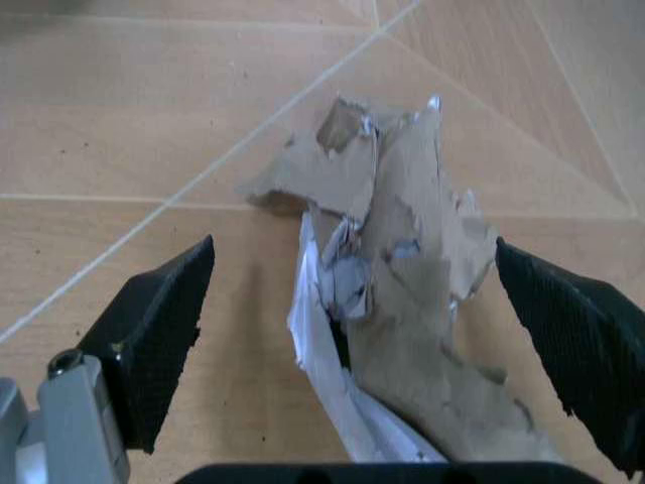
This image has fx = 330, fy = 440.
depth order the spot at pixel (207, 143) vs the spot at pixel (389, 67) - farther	spot at pixel (389, 67)
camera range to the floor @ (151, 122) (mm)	225
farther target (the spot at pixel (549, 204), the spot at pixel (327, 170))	spot at pixel (549, 204)
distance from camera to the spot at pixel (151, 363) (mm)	78
